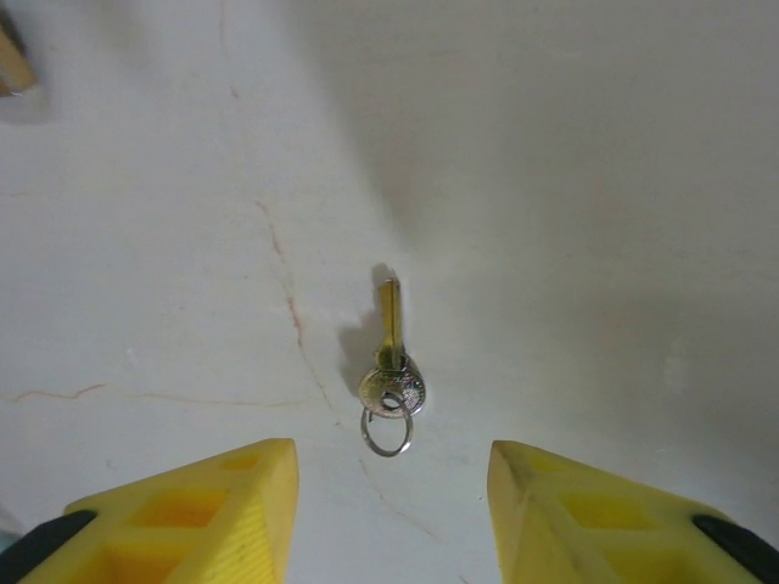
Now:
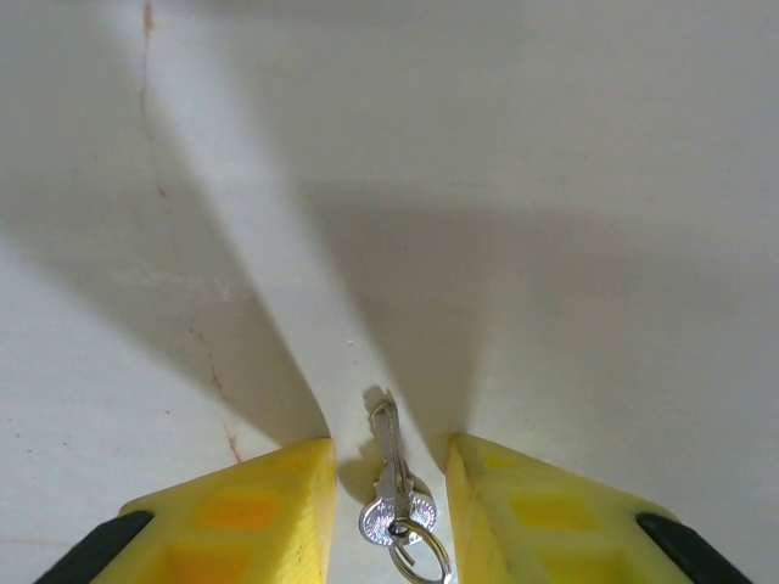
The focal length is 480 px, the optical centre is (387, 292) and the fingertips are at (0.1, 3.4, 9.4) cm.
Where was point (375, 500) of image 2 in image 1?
[374, 369]
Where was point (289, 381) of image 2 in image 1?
[324, 247]
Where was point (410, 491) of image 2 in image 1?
[404, 367]
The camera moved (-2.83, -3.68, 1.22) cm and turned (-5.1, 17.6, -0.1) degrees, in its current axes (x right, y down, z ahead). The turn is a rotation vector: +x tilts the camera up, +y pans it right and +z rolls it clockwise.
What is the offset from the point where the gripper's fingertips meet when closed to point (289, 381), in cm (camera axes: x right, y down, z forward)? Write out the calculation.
Same point in image 1: (324, 247)
Lens distortion: small
With the camera's turn undone = (324, 247) rotated by (5.1, -17.6, 0.1) degrees = (160, 196)
Disparity in y = 196 - 381 = -185 px
Pixels from centre = 196 - 292 = -96 px
Depth = (focal length * move down - pixels from centre * move ahead) / disparity = (480 * (-3.68) - (-96) * 1.22) / (-185) = (-1766.4 - (-117.12)) / (-185) = -1649.28 / (-185) = 8.9 cm
Right of the camera = (x - centre x) * depth / focal length = (289 - 387) * 8.9 / 480 = -1.8 cm
Down from the camera = (y - centre y) * depth / focal length = (381 - 292) * 8.9 / 480 = 1.7 cm
From the fingertips = (right, down, depth) - fingertips = (-1.8, 1.7, 8.9) - (0.1, 3.4, 9.4) = (-1.9, -1.7, -0.5) cm
Between the fingers? maybe
